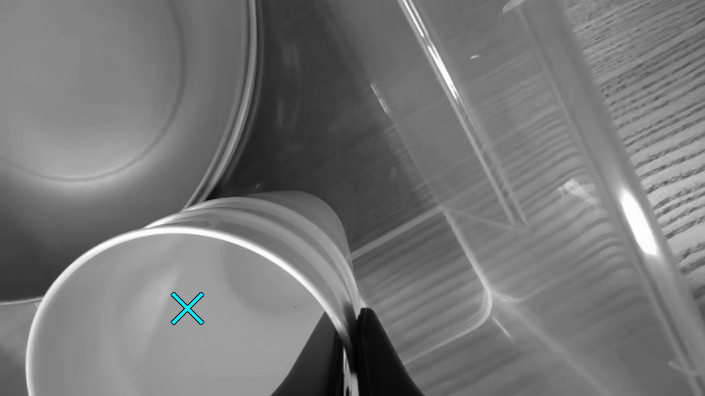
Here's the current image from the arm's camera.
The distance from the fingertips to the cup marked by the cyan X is 0.071 m.
